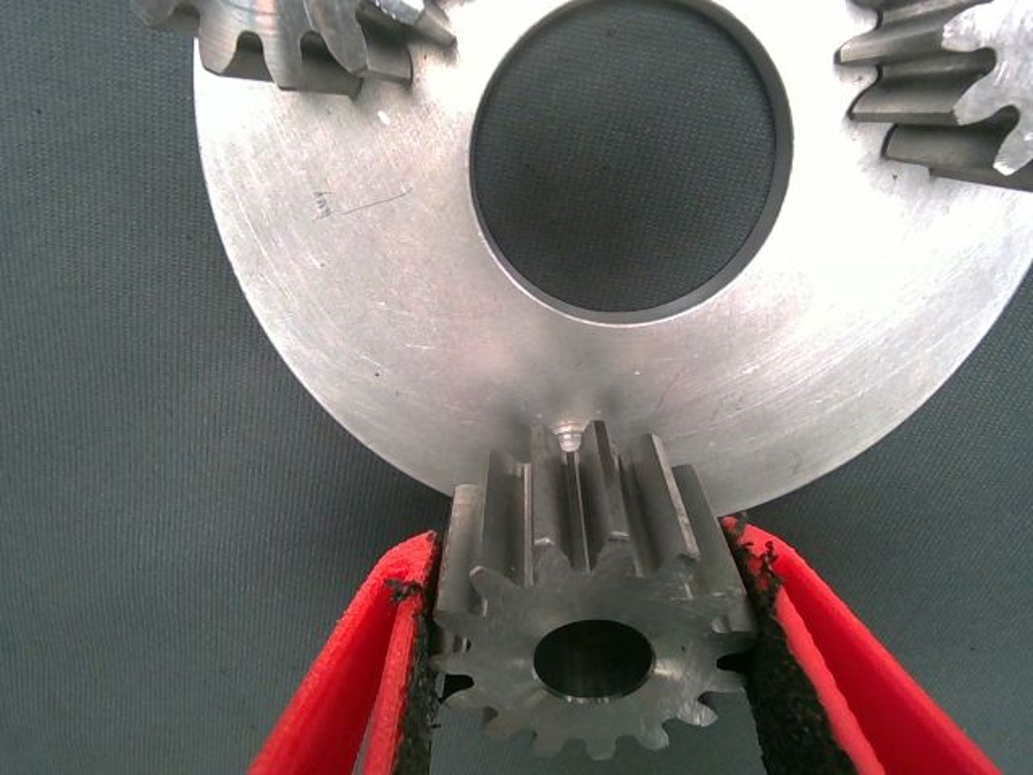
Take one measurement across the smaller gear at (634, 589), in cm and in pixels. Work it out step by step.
Actual size ≈ 3.7 cm
Edge pixels: (439, 596), (744, 586)
Size in the image = √((744 − 439)² + (596 − 586)²) = 305 px
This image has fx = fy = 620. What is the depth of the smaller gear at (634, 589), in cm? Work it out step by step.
Depth = focal length × actual size / size in the image = 620 × 3.7 / 305 = 7.5 cm
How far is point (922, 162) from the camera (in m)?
0.089
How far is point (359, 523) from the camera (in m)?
0.138
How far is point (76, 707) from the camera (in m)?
0.163
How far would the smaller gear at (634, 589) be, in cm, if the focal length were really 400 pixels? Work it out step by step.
Depth = focal length × actual size / size in the image = 400 × 3.7 / 305 = 4.9 cm
